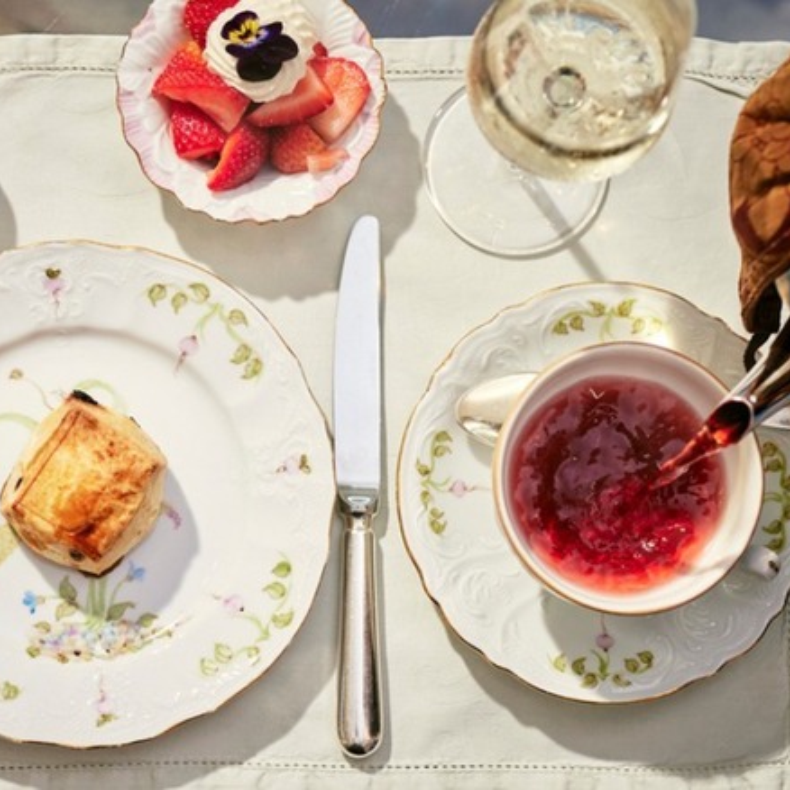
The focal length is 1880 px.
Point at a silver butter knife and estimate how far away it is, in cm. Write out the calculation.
Pixel: (359, 487)
Edges: (359, 222), (359, 753)
Size in pixels = 753 - 222 = 531 px
True size ≈ 21.1 cm
Depth = focal length × true size / size in pixels = 1880 × 21.1 / 531 = 74.7 cm
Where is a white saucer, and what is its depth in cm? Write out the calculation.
Pixel: (502, 579)
Edges: (473, 330), (689, 680)
Size in pixels = √((689 - 473)² + (680 - 330)²) = 411 px
True size ≈ 16.3 cm
Depth = focal length × true size / size in pixels = 1880 × 16.3 / 411 = 74.6 cm
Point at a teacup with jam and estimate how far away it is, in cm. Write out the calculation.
Pixel: (619, 480)
Edges: (561, 358), (688, 599)
Size in pixels = √((688 - 561)² + (599 - 358)²) = 272 px
True size ≈ 10.4 cm
Depth = focal length × true size / size in pixels = 1880 × 10.4 / 272 = 71.9 cm
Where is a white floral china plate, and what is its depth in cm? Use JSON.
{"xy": [27, 601], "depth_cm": 74.8}
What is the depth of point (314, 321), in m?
0.772
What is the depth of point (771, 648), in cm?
76.2
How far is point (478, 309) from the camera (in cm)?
77.3
